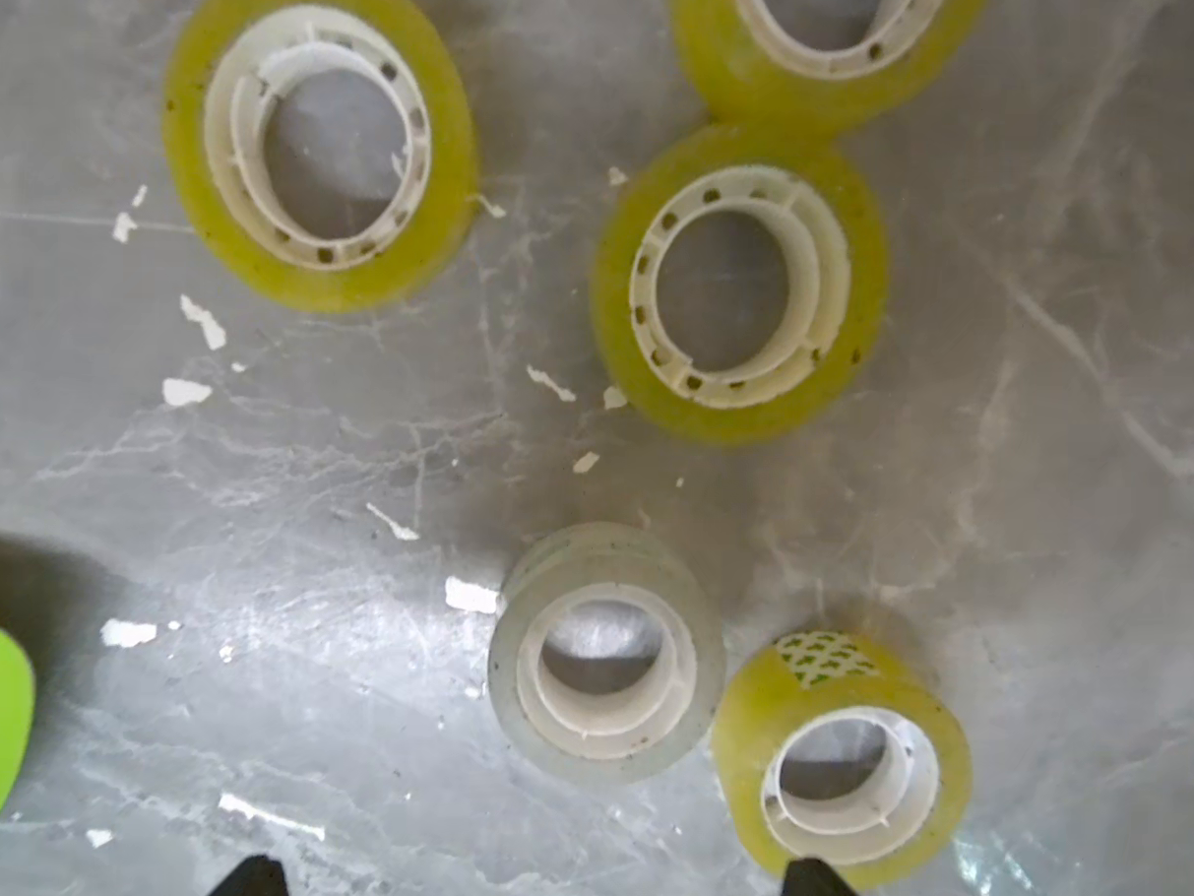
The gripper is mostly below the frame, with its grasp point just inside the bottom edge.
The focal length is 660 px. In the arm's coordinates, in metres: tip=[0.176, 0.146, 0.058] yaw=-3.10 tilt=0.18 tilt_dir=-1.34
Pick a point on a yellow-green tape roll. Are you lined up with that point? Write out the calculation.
Yellow-green tape roll: pixel (300, 16)
Spot straight below the gripper: (532, 731)
Offset right in the image ≈ -0.037 m
Offset up in the image ≈ 0.115 m
Image right, in the arm's axes = (cos(yaw), sin(yaw)) = (cos(-3.10), sin(-3.10)) = (-0.999, -0.042)
Image up, in the arm's axes = (-sin(yaw), cos(yaw)) = (0.042, -0.999)
Move = offset right × image right + offset up × image up = -0.037 × (-0.999, -0.042) + 0.115 × (0.042, -0.999) = (0.042, -0.113) m
Target = tip + move = (0.176, 0.146) + (0.042, -0.113) = (0.218, 0.033) m
Length of the move = √(0.042² + (-0.113)²) = 0.121 m
Lined up (within 0.02 m)? 0.121 ≥ 0.02, so no
